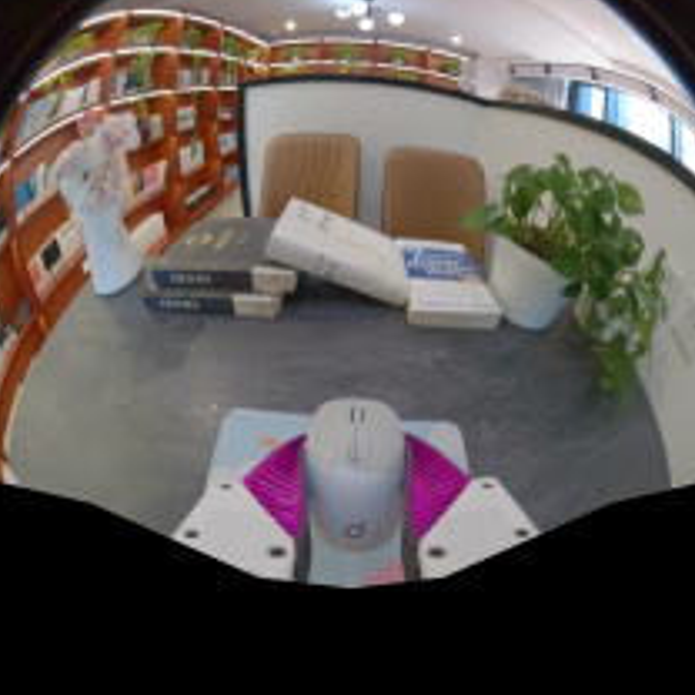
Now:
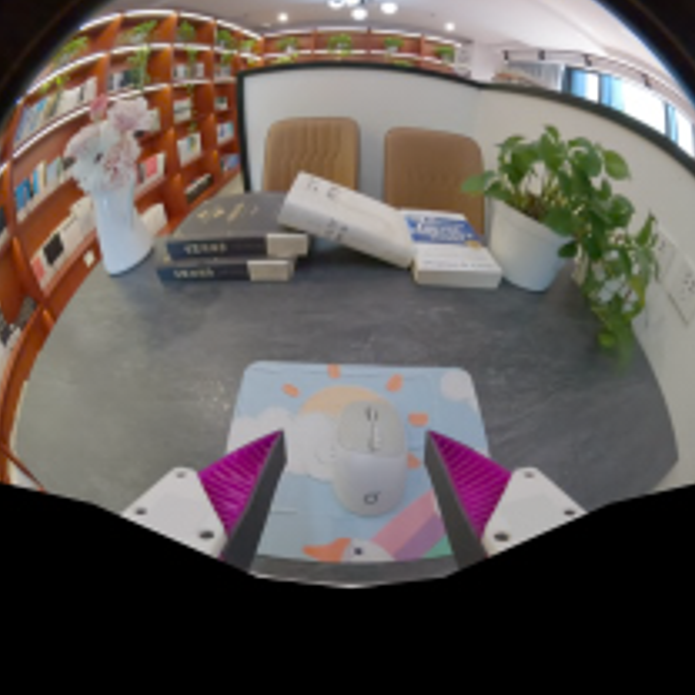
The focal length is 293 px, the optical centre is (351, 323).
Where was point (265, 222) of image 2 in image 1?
[252, 254]
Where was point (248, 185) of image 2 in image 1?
[247, 201]
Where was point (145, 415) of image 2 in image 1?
[127, 453]
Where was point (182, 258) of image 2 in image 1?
[167, 288]
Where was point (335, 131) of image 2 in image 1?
[336, 149]
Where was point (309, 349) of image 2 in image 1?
[291, 397]
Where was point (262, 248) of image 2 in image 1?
[248, 283]
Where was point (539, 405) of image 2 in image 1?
[531, 460]
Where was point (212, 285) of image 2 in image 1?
[197, 318]
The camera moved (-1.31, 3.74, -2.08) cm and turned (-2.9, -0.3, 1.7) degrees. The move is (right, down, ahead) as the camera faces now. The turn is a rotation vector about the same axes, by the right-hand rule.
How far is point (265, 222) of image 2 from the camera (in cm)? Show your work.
In image 1: (252, 254)
Lens distortion: too large to triangulate
Depth by eye: about 42.3 cm
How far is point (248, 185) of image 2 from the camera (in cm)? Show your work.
In image 1: (247, 201)
Lens distortion: too large to triangulate
Depth by eye: about 132.1 cm
